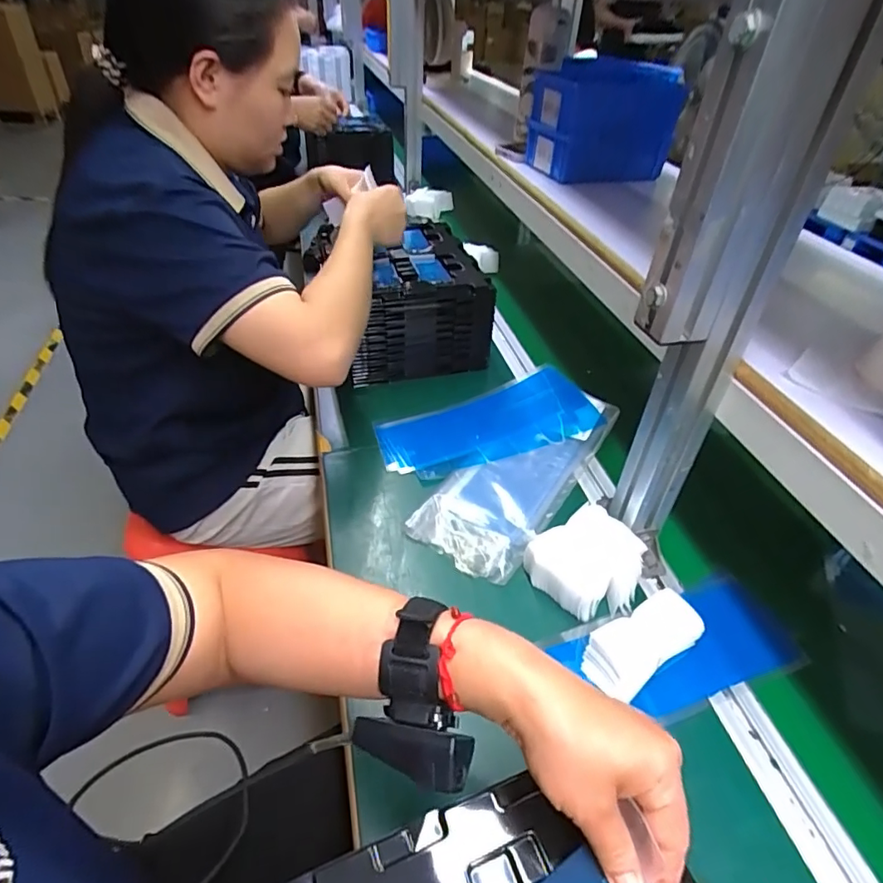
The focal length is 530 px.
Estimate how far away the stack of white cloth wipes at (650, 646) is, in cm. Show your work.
Edges: (591, 682), (683, 598)
True span ≈ 11.0 cm
Span in the image = √((683 − 591)² + (682 − 598)²) = 125 px
Distance from the camera = focal length × true span ÷ span in the image = 530 × 11.0 ÷ 125 = 46.6 cm
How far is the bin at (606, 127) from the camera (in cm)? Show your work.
Edges: (528, 119), (679, 119)
True span ≈ 22.1 cm
Span in the image = 679 − 528 = 151 px
Distance from the camera = focal length × true span ÷ span in the image = 530 × 22.1 ÷ 151 = 77.6 cm
